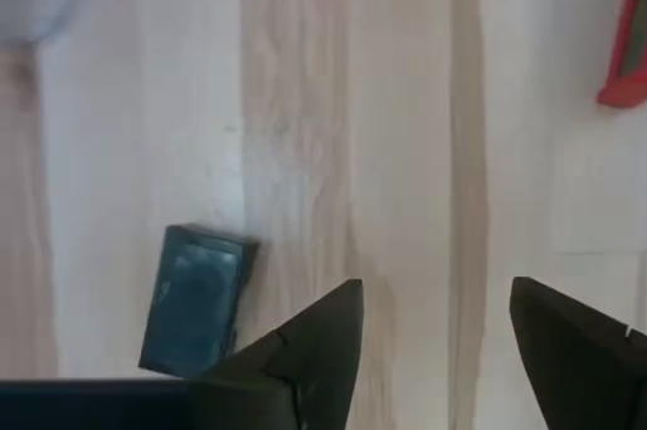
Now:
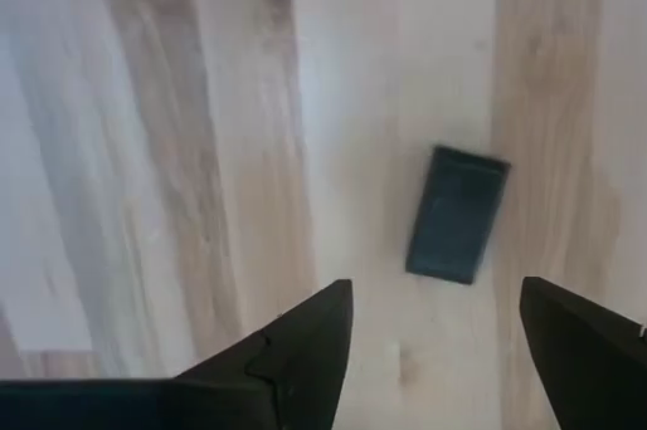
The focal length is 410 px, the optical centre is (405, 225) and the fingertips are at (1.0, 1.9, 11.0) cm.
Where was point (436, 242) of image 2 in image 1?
[172, 331]
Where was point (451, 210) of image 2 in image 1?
[185, 295]
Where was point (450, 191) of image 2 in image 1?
[181, 273]
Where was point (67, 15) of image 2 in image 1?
out of view
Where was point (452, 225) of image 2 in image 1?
[187, 312]
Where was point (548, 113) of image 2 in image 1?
[302, 194]
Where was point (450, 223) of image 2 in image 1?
[184, 309]
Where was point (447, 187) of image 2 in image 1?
[177, 270]
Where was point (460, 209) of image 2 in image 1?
[195, 293]
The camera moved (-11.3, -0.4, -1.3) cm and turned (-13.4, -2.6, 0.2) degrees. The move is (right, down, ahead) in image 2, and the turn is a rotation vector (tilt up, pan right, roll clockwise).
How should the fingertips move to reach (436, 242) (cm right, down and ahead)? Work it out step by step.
Same point in image 1: (172, 331)
Lens distortion: small
With the camera's turn undone = (172, 331) rotated by (13.4, 2.6, -0.2) degrees = (203, 232)
Parallax in x = 203 - 436 = -233 px
Pixels from centre = 203 - 405 = -202 px
Depth = (focal length · move right - pixels from centre · move ahead) / parallax = (410 · (-11.3) - (-202) · (-1.3)) / (-233) = (-4633 - 262.6) / (-233) = -4895.6 / (-233) = 21.0 cm
Right of the camera = (x - centre x) · depth / focal length = (436 - 405) · 21.0 / 410 = 1.6 cm
Down from the camera = (y - centre y) · depth / focal length = (242 - 225) · 21.0 / 410 = 0.9 cm
From the fingertips = (right, down, depth) - fingertips = (1.6, 0.9, 21.0) - (1.0, 1.9, 11.0) = (0.6, -1.0, 10.0) cm
Would the fingertips close on that exact spot? no
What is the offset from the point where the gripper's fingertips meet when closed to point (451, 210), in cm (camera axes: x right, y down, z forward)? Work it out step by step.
Same point in image 1: (185, 295)
Lens distortion: small
With the camera's turn undone = (185, 295) rotated by (13.4, 2.6, -0.2) degrees = (211, 199)
Parallax in x = 211 - 451 = -240 px
Pixels from centre = 211 - 405 = -194 px
Depth = (focal length · move right - pixels from centre · move ahead) / parallax = (410 · (-11.3) - (-194) · (-1.3)) / (-240) = (-4633 - 252.2) / (-240) = -4885.2 / (-240) = 20.4 cm
Right of the camera = (x - centre x) · depth / focal length = (451 - 405) · 20.4 / 410 = 2.3 cm
Down from the camera = (y - centre y) · depth / focal length = (210 - 225) · 20.4 / 410 = -0.7 cm
From the fingertips = (right, down, depth) - fingertips = (2.3, -0.7, 20.4) - (1.0, 1.9, 11.0) = (1.3, -2.6, 9.4) cm
Would the fingertips close on that exact spot? no
